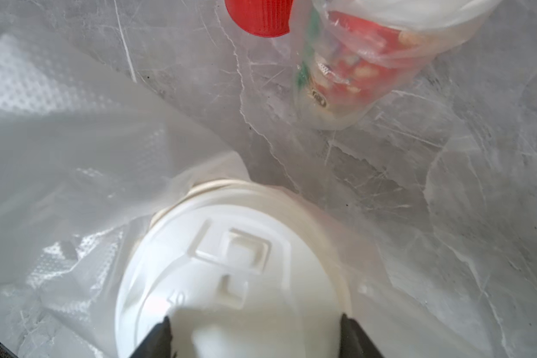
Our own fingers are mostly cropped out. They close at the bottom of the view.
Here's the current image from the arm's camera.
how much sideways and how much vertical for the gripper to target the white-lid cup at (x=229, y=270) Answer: left 0.006 meters / up 0.023 meters
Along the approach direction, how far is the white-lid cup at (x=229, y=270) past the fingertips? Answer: 0.006 meters
